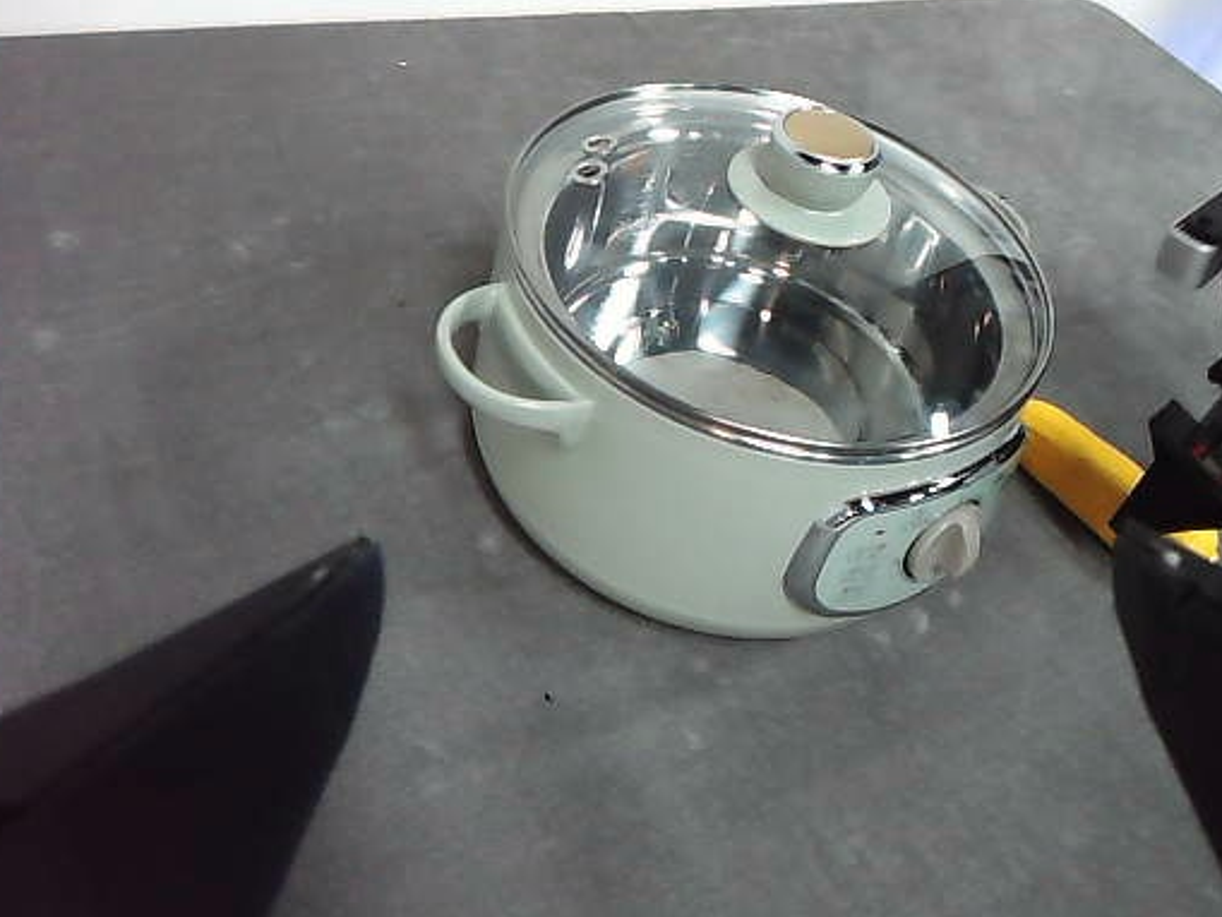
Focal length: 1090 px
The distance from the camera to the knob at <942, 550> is 43 centimeters.
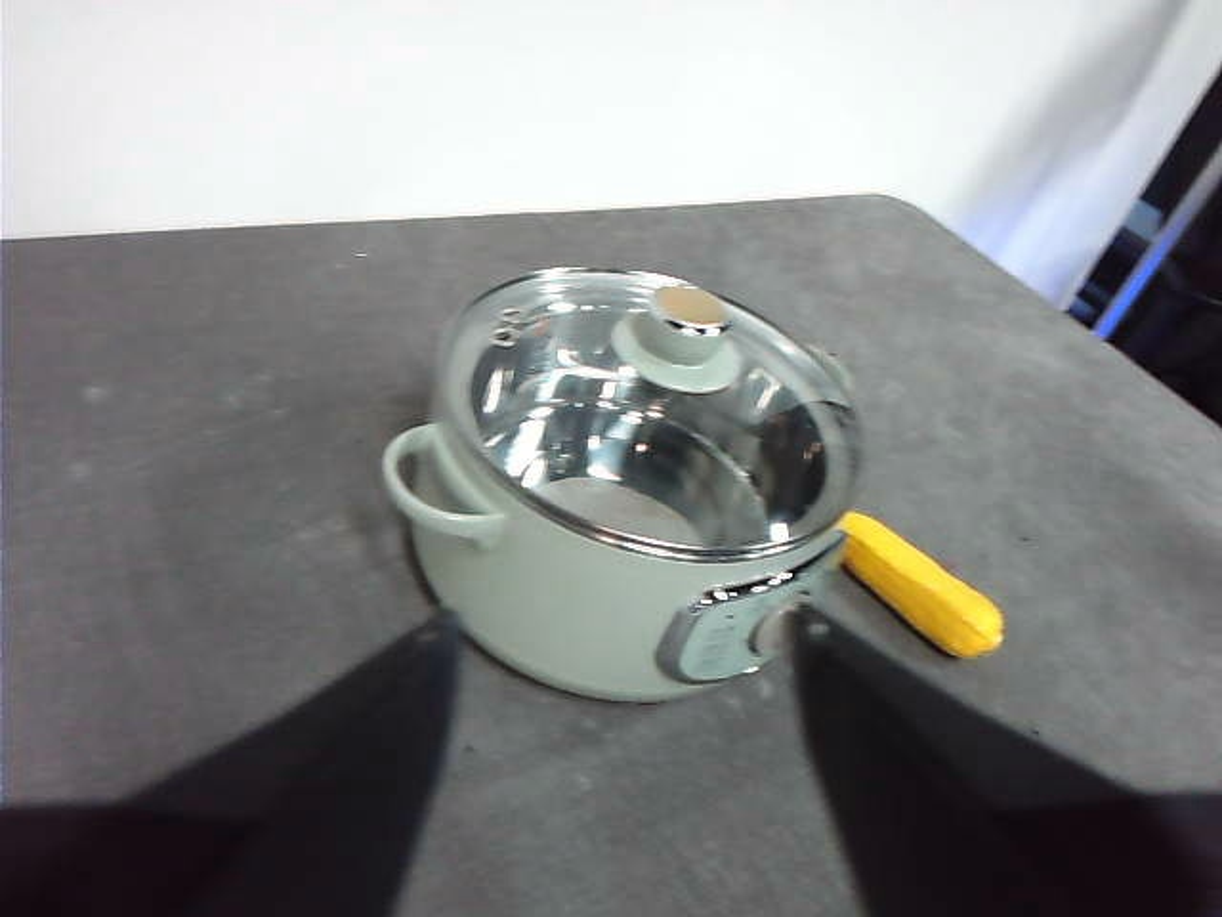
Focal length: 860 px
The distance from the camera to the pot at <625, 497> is 60 centimeters.
